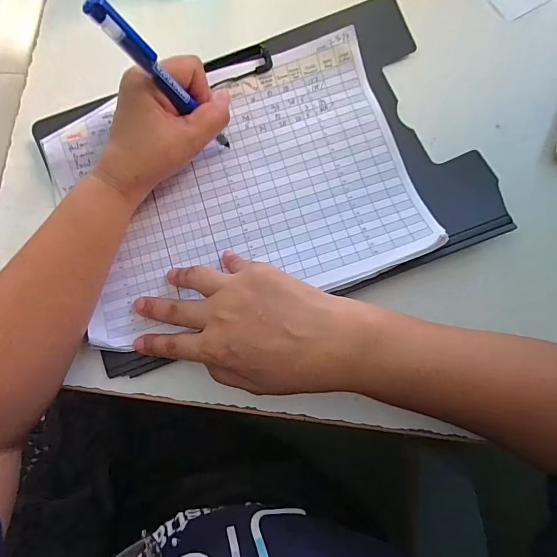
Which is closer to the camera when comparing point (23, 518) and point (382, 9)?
point (382, 9)

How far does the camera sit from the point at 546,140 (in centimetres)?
33.6

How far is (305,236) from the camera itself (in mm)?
318

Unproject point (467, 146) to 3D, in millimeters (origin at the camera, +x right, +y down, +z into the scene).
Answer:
(157, -111, 333)

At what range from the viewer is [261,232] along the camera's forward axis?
0.320 meters

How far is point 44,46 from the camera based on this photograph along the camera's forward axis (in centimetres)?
35.3

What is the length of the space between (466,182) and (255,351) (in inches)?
8.83

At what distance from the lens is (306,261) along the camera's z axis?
12.21 inches

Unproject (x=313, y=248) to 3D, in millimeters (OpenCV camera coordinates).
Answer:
(27, -25, 314)

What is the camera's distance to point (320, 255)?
31.1 cm

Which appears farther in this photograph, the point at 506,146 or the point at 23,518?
the point at 23,518

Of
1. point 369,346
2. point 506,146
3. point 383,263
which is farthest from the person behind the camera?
point 506,146

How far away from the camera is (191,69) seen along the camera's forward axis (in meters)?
0.267

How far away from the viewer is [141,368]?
0.296 m

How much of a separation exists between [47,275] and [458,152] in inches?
13.27

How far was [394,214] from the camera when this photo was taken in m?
0.316

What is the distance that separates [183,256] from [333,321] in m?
0.144

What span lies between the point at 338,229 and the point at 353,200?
0.094 ft

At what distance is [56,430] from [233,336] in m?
0.377

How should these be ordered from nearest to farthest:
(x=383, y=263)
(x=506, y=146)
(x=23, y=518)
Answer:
(x=383, y=263)
(x=506, y=146)
(x=23, y=518)

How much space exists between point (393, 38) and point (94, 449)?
1.734 feet

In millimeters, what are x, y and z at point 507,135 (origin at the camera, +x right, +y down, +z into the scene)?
(191, -122, 338)

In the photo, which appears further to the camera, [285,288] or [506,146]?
[506,146]
